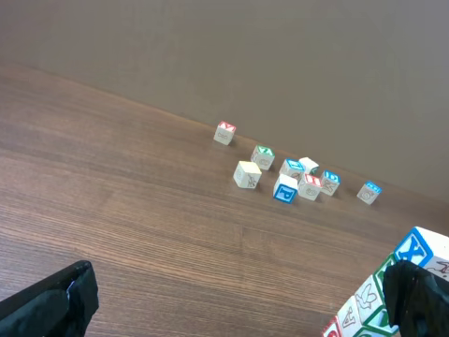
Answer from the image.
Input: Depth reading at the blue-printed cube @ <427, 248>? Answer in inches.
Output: That's 8.3 in.
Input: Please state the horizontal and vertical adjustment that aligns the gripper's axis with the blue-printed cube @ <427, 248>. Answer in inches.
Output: Move 5.0 in right and 2.8 in down.
